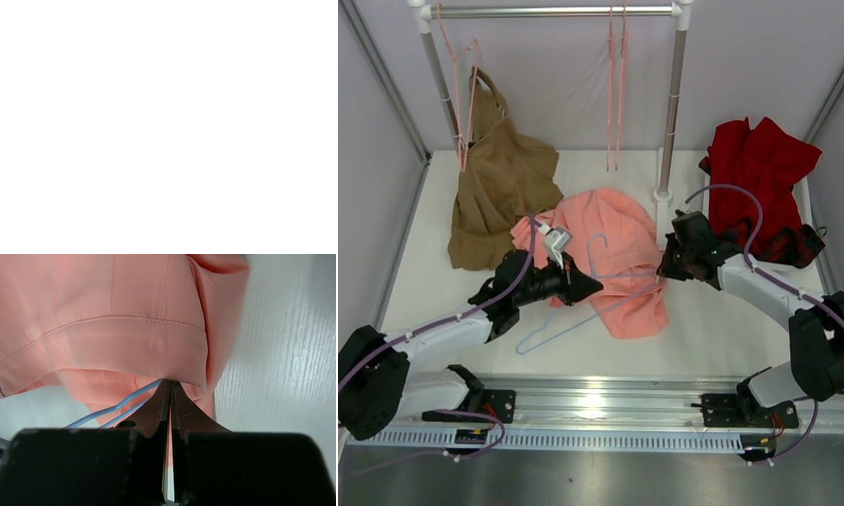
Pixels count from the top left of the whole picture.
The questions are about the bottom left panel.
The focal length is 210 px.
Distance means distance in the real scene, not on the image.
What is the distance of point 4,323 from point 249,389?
0.293 meters

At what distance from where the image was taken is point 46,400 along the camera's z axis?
0.323 metres

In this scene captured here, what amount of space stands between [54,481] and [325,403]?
0.204 meters

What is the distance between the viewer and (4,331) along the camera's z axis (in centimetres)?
25.0

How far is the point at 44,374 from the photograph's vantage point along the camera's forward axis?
264mm

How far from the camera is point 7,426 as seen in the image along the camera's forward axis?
389 mm

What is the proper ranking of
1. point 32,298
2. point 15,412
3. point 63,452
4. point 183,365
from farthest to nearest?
point 15,412 → point 32,298 → point 183,365 → point 63,452

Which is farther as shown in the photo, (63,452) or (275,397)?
(275,397)

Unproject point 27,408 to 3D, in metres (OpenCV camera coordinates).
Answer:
(-0.248, 0.053, 0.350)

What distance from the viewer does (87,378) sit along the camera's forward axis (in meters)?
0.232

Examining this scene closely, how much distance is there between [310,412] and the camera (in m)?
0.176

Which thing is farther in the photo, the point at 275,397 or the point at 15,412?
the point at 15,412

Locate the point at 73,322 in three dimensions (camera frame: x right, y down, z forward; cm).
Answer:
(-10.3, -5.9, 21.6)

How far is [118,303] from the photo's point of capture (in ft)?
0.604

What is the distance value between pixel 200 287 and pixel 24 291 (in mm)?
203

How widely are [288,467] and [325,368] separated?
16.5cm

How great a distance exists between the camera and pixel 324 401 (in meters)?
0.170
